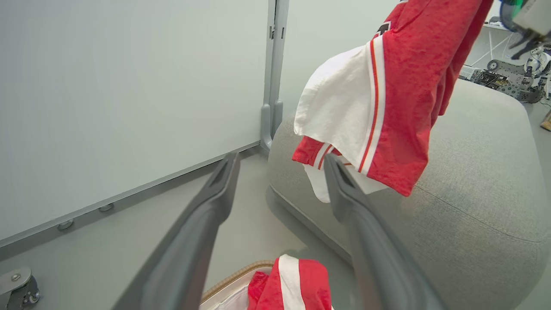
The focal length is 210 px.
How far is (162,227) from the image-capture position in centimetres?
58.4

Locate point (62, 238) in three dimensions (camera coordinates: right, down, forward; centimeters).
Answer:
(-57.0, 24.3, 52.1)

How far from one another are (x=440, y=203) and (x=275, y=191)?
38.4 centimetres

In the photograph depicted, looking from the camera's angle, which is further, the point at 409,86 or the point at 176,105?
the point at 176,105

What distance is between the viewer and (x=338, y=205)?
83 mm

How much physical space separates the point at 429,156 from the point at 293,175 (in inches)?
10.95

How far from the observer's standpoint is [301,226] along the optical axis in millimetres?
634

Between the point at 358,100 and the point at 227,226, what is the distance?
520mm

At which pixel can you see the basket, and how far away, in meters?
(234,280), 0.365 meters

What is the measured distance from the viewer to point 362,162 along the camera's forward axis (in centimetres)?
26.0

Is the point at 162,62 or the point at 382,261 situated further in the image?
the point at 162,62

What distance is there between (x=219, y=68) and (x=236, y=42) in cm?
9.1

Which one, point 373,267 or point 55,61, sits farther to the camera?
point 55,61

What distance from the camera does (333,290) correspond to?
49.0 centimetres

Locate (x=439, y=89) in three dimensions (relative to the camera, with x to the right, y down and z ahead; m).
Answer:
(0.172, -0.061, 0.213)

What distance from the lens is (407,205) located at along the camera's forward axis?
350mm

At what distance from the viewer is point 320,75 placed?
0.817 ft

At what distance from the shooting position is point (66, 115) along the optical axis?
419 millimetres
